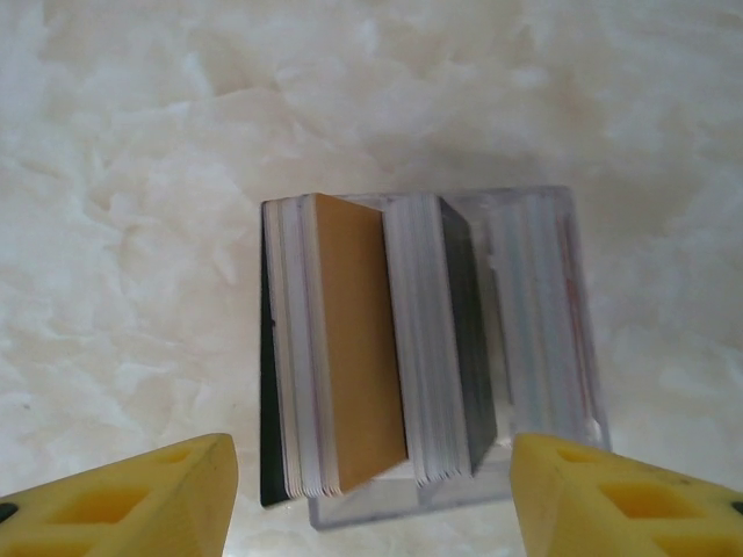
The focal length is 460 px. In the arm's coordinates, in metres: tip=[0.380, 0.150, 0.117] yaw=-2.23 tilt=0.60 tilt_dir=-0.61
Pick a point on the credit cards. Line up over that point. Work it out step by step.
Credit cards: pixel (348, 360)
Where the gripper would land: (378, 423)
Error right in the image ≈ -0.008 m
Error up in the image ≈ 0.018 m
Image right, in the arm's axes = (cos(yaw), sin(yaw)) = (cos(-2.23), sin(-2.23)) = (-0.612, -0.790)
Image up, in the arm's axes = (-sin(yaw), cos(yaw)) = (0.790, -0.612)
Move = error right * image right + error up * image up = -0.008 * (-0.612, -0.790) + 0.018 * (0.790, -0.612) = (0.019, -0.005) m
New position = tip + move = (0.380, 0.150) + (0.019, -0.005) = (0.399, 0.145) m
Length of the move = sqrt(0.019^2 + (-0.005)^2) = 0.01965 m
Lined up before the move (within 0.02 m)? 0.01965 < 0.02, so yes
